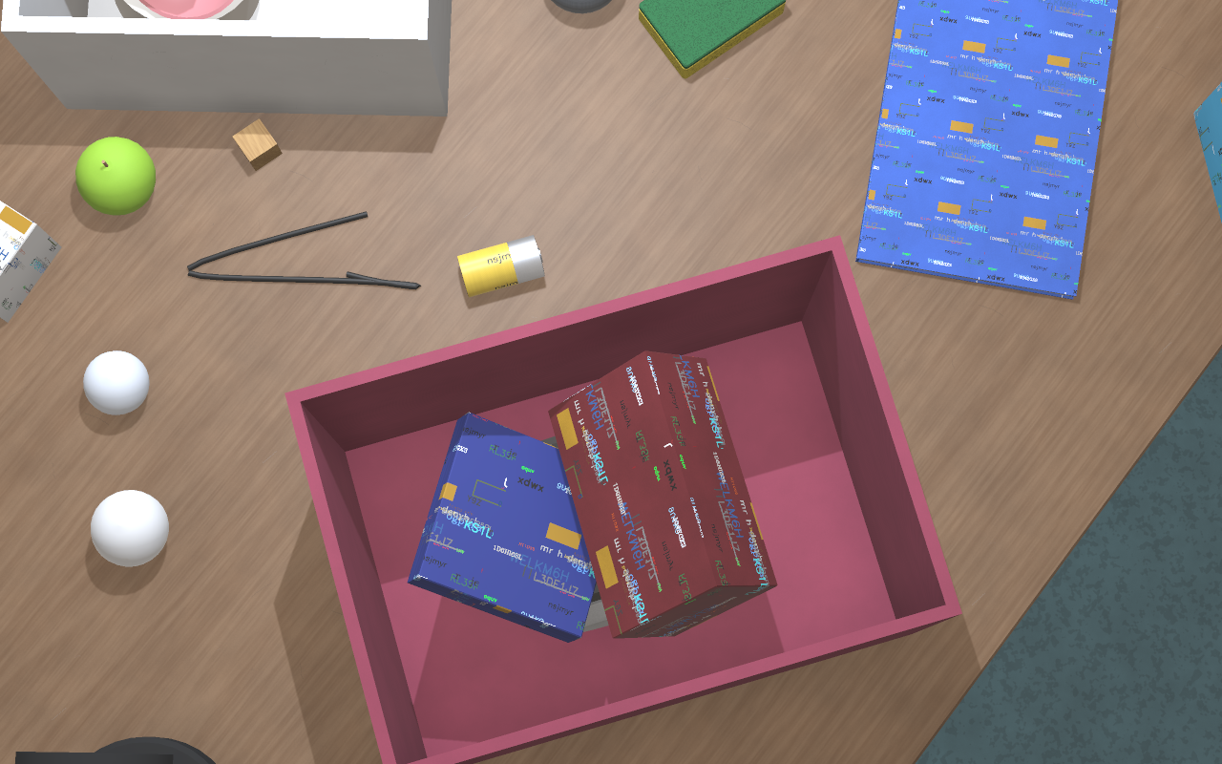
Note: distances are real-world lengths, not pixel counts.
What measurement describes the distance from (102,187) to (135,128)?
0.270 feet

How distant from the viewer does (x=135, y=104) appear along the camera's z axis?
1.539 meters

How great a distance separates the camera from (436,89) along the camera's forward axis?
1.488m

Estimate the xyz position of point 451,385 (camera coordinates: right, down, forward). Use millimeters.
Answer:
(-111, 2, 1373)

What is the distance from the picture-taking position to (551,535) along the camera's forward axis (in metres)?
1.367

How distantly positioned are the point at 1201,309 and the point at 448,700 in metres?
0.649

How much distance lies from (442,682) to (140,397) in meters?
0.311

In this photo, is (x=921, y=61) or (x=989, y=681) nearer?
(x=921, y=61)

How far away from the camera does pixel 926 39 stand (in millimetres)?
1550

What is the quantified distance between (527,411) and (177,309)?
0.929 feet

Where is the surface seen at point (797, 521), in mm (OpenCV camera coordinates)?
(141, 106, 1488)

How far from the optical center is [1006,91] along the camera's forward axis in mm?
1542

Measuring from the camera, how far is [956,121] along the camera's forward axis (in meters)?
1.537

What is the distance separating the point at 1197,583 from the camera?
7.920 ft

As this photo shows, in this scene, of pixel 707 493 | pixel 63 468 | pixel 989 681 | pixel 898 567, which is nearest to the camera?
pixel 707 493

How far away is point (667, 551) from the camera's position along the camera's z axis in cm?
129.0

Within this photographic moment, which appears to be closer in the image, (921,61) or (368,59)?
(368,59)
